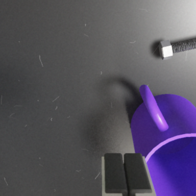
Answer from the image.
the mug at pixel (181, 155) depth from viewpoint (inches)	12.4
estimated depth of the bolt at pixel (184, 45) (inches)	10.5
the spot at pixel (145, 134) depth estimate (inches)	9.7
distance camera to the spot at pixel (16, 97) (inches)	12.3
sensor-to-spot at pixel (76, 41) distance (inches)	11.2
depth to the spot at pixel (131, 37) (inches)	11.1
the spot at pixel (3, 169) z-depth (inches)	14.0
